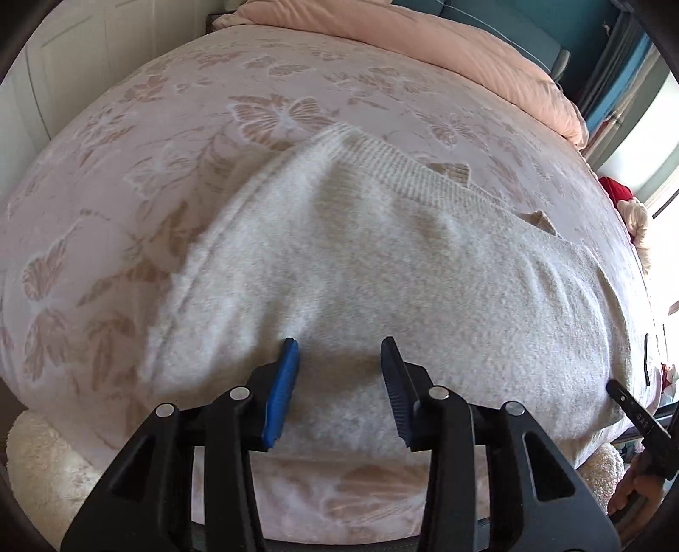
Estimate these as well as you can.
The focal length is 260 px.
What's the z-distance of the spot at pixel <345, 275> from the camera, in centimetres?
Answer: roughly 14.5 centimetres
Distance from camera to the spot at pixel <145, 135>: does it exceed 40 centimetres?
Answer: no
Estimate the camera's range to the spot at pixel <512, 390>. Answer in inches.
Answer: roughly 5.0 inches
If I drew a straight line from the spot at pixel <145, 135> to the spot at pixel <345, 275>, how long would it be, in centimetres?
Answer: roughly 27.2 centimetres
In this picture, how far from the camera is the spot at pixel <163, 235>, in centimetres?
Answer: roughly 15.5 centimetres
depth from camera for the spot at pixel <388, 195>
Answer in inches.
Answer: roughly 7.3 inches
